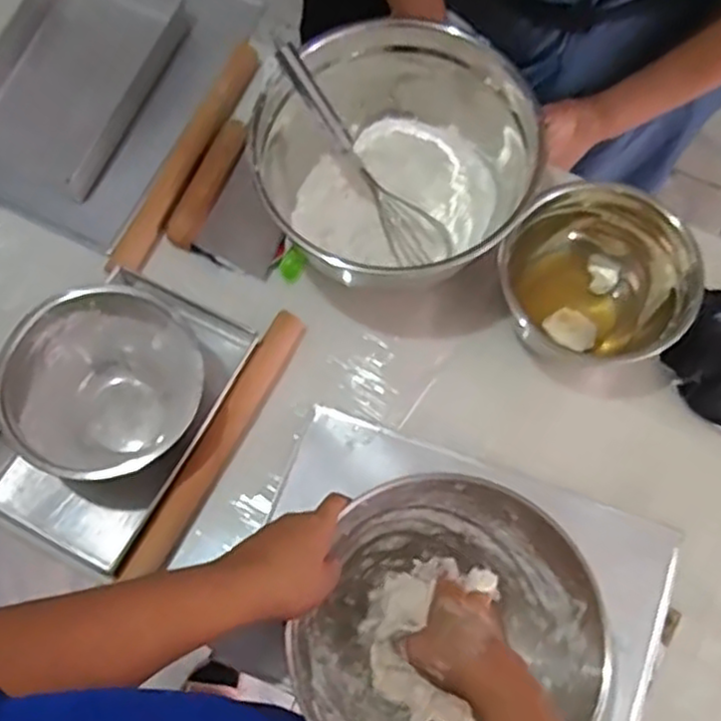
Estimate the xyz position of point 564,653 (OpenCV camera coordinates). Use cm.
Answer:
(16.4, 23.8, 58.5)

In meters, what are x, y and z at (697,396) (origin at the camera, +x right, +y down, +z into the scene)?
(0.318, 0.037, 0.716)

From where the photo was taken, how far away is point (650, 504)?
70.1 cm

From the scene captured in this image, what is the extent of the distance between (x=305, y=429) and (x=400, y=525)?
0.462 ft

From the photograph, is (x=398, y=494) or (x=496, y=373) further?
(x=496, y=373)

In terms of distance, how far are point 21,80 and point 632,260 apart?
680mm

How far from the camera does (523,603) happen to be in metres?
0.621

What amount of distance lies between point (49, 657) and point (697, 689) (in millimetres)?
528

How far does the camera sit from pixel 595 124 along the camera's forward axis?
32.77 inches

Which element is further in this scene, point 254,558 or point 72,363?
point 72,363

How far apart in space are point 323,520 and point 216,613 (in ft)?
0.370

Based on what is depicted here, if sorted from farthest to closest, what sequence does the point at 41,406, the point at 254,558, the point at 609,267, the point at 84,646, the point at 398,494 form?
the point at 609,267
the point at 41,406
the point at 398,494
the point at 254,558
the point at 84,646

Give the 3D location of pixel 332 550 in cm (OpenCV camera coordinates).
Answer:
(-2.3, 15.6, 59.0)

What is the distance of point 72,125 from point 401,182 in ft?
1.211

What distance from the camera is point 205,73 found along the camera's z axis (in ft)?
2.886

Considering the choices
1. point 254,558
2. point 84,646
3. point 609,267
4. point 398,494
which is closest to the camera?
point 84,646

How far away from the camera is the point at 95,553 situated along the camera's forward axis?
65.3 centimetres

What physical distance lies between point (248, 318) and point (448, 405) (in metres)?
0.220

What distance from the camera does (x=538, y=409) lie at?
0.749 m

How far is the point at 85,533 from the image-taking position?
65.8 cm

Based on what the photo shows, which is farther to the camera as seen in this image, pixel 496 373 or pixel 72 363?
pixel 496 373

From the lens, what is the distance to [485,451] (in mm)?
745

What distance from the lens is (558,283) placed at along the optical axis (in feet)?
2.509
